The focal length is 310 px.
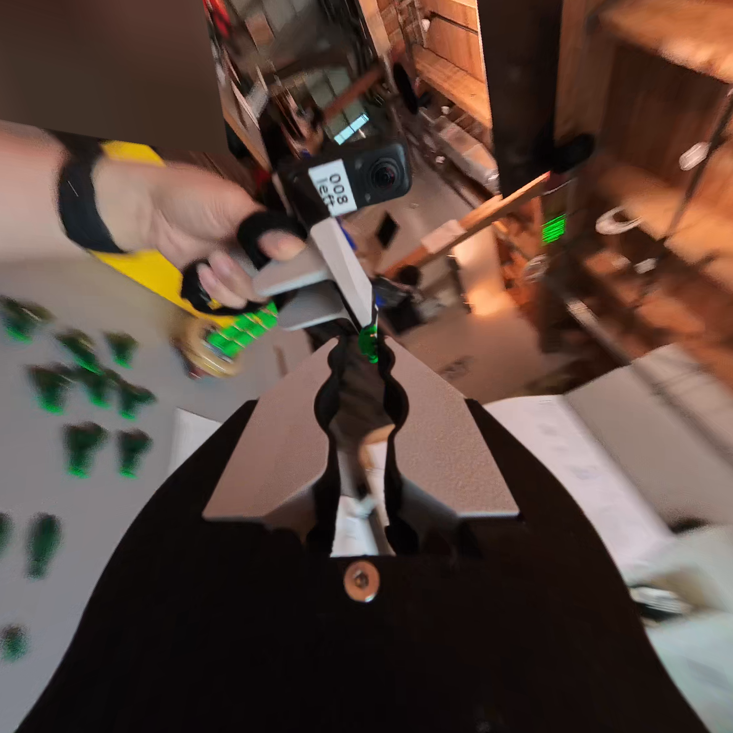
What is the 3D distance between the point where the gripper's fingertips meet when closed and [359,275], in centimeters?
3.4

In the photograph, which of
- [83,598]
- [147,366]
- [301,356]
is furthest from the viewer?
[301,356]

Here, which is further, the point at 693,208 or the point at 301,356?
the point at 693,208

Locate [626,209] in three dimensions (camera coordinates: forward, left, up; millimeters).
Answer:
(2898, -2452, 1484)

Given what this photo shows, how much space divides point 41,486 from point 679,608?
192.02 inches

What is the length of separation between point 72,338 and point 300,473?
0.423m

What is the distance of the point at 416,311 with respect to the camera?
3452mm

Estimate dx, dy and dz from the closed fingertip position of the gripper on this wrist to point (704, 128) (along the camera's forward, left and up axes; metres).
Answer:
(2.108, -2.490, 1.740)

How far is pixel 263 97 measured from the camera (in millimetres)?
1702

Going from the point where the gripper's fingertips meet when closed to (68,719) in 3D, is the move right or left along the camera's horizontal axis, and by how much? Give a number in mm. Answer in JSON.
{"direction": "left", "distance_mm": 36}

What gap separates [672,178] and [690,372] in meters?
2.323

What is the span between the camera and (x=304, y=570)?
0.168 feet

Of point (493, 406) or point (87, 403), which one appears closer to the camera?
point (87, 403)

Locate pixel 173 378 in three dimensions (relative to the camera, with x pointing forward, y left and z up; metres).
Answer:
(0.447, 0.281, -0.017)

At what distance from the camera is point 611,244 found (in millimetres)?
3873

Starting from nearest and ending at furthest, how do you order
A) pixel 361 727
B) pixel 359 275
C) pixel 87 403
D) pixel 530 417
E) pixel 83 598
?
pixel 361 727, pixel 359 275, pixel 83 598, pixel 87 403, pixel 530 417

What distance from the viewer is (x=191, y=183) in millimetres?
188

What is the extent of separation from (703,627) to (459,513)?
4.921 meters

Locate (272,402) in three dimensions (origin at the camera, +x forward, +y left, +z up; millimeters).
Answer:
(94, 29, -11)

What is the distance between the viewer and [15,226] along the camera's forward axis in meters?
0.197

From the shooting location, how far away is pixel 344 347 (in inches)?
5.70

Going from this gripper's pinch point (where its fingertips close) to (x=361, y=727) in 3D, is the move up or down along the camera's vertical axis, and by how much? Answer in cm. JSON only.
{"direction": "down", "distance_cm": 5.7}

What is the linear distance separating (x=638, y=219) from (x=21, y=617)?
407.0 cm

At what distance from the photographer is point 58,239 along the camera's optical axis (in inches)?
8.19

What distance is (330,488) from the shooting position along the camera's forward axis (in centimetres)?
7.4

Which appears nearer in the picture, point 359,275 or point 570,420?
point 359,275

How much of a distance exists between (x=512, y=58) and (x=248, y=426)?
3.482 meters
